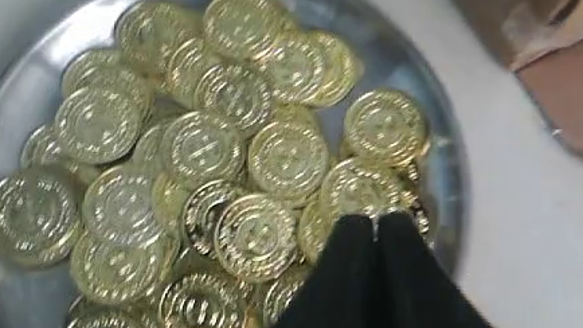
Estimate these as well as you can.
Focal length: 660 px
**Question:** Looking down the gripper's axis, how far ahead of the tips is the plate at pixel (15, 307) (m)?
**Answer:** 0.110 metres

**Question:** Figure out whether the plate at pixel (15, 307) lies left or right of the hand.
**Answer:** left

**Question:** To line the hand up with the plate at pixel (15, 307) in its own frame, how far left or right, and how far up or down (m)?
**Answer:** 0.135 metres to the left, then 0.097 metres down

